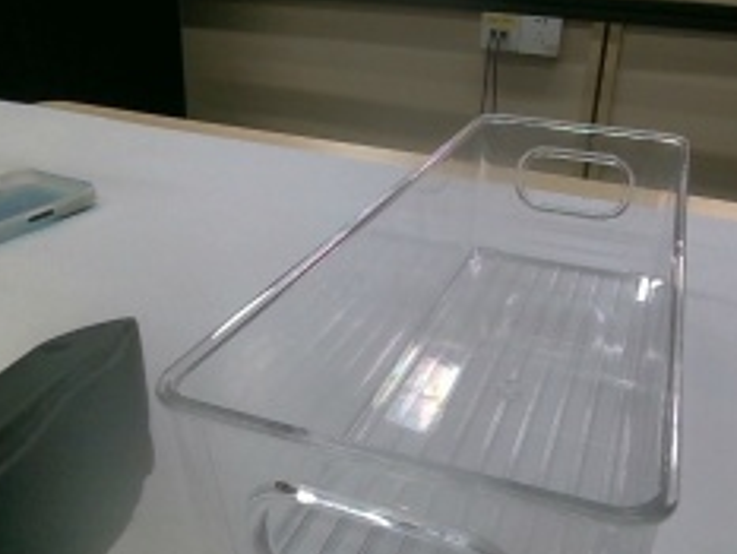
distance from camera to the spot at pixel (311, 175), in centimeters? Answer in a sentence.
The picture puts the spot at pixel (311, 175) at a depth of 47.9 cm.
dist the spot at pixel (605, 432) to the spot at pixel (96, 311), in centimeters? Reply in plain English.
Straight-line distance, the spot at pixel (605, 432) to the spot at pixel (96, 311): 22.3 cm.
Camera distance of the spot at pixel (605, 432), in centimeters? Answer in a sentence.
By my estimate, the spot at pixel (605, 432) is 23.8 cm from the camera.
